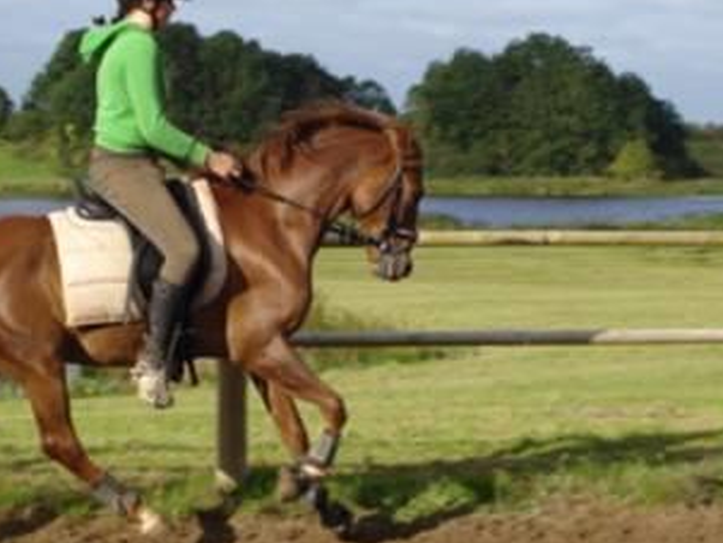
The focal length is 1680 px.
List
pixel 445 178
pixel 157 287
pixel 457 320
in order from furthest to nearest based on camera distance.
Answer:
pixel 445 178
pixel 457 320
pixel 157 287

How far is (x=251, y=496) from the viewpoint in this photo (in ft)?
27.7

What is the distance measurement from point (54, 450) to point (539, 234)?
9.70ft

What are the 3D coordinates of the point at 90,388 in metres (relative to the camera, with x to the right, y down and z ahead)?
(-2.36, 1.01, 14.49)

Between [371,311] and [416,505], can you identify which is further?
[371,311]

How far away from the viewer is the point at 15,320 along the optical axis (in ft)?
24.5

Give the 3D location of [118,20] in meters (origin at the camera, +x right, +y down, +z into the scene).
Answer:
(-1.09, -1.13, 7.55)

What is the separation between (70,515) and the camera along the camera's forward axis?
26.3 ft

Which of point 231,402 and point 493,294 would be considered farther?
point 493,294

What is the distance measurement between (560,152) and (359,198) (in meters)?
33.8

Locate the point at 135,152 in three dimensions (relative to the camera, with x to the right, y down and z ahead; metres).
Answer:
(-1.01, -0.53, 7.47)

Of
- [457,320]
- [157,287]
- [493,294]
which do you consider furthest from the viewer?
[493,294]

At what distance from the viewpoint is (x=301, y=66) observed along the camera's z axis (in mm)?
9404

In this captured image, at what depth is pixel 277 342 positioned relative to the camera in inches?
300

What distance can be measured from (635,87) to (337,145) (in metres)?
38.9

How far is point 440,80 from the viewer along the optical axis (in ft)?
123

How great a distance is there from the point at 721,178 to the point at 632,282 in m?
20.5

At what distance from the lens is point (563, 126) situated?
41.4 metres

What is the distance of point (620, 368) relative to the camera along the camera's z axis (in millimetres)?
15328

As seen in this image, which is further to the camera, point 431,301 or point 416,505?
point 431,301

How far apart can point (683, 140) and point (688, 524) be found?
40.3m

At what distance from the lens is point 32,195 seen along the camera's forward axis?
33.9 meters

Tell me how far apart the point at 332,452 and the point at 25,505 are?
65.3 inches
